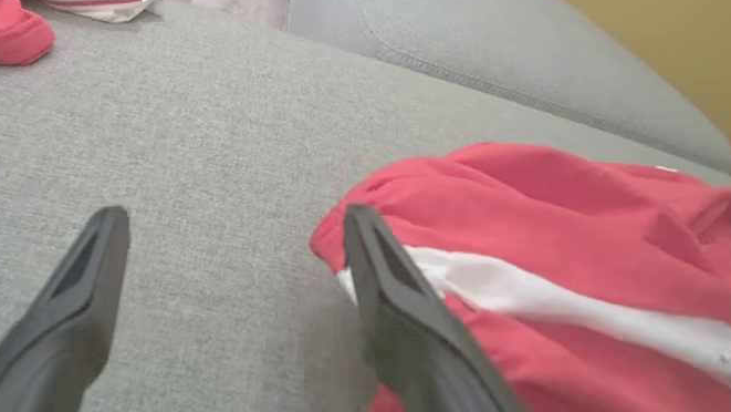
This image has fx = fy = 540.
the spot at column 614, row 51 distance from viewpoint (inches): 36.7
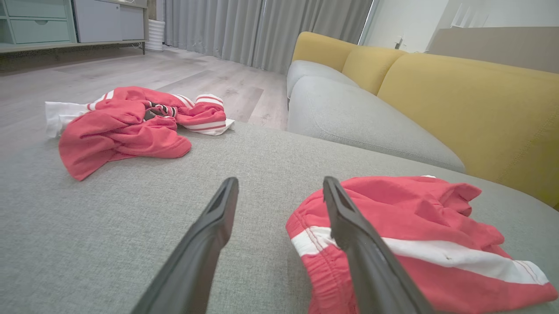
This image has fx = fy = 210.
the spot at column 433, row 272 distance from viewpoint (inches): 6.8
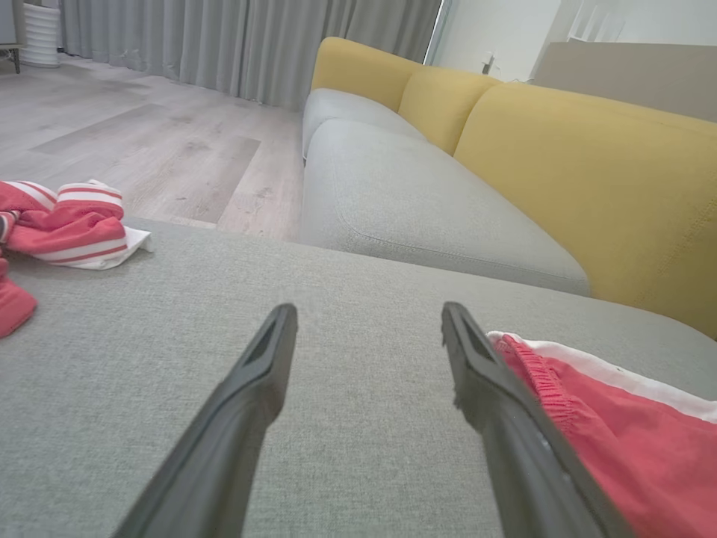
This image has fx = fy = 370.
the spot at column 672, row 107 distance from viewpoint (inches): 39.2
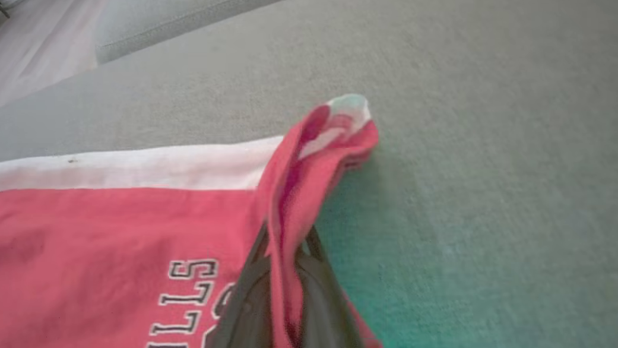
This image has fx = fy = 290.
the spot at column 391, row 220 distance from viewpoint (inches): 5.3
